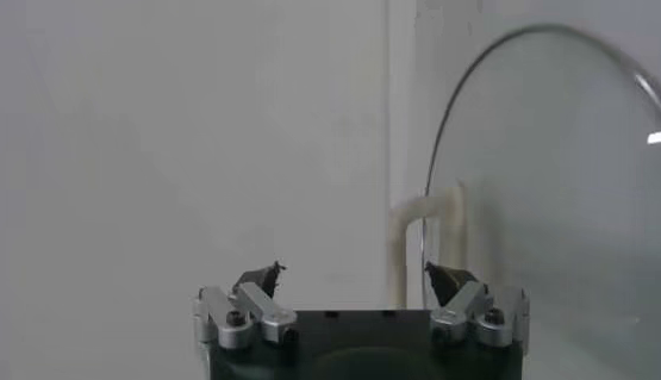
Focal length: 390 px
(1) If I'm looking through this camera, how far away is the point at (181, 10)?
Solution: The distance from the camera to the point at (181, 10) is 57.8 centimetres.
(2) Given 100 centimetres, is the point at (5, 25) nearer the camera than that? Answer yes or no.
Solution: yes
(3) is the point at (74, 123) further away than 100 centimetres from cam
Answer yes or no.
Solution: no
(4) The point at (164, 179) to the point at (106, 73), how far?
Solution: The point at (164, 179) and the point at (106, 73) are 17.6 centimetres apart.
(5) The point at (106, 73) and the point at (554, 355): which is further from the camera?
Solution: In this photo, of the point at (106, 73) and the point at (554, 355), the more distant one is the point at (106, 73).
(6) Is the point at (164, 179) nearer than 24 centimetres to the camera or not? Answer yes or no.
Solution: no
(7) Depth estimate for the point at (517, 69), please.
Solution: The camera sees the point at (517, 69) at a depth of 23.5 centimetres.
